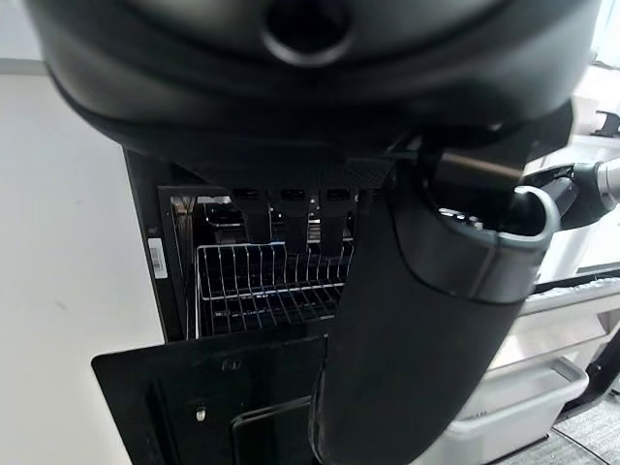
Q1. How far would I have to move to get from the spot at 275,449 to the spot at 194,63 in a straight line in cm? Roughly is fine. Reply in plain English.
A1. Looks like 29 centimetres.

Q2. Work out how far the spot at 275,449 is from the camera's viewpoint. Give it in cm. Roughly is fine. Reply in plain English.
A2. 25 centimetres or so.

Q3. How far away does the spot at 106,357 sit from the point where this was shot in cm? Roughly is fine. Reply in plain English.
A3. The depth is 17 centimetres.

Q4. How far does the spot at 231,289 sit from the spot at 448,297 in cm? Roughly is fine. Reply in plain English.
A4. roughly 47 centimetres

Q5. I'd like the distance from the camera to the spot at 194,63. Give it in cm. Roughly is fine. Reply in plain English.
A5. It's about 5 centimetres away.

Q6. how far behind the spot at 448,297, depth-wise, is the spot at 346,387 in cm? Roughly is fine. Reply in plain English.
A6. It's 2 centimetres farther away.

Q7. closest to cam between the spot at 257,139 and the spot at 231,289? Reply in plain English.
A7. The spot at 257,139 is closer.

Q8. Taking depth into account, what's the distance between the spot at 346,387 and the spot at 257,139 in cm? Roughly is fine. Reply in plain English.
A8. Estimated: 7 centimetres.

